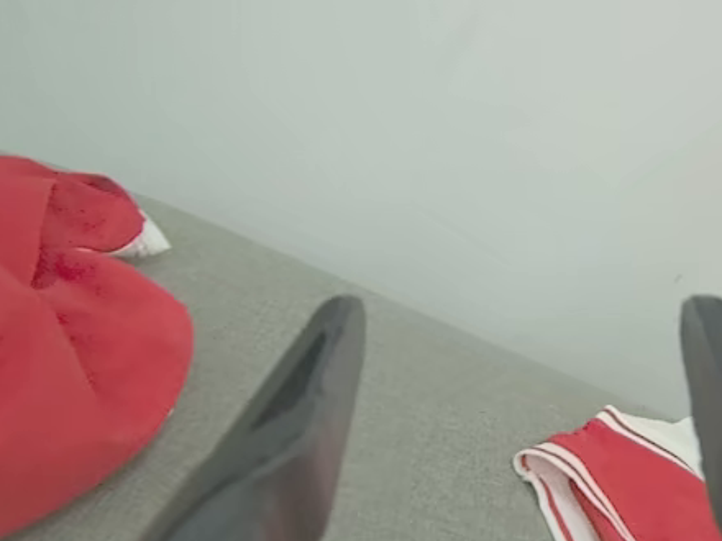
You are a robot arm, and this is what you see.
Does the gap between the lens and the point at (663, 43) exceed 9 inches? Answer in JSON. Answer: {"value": true}
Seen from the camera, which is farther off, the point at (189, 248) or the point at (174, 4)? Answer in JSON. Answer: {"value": "point at (174, 4)"}
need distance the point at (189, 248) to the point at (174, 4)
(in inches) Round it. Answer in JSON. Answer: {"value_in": 10}
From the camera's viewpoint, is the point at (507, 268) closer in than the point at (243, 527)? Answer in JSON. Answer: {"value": false}
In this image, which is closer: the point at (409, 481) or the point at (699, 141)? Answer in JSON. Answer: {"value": "point at (409, 481)"}
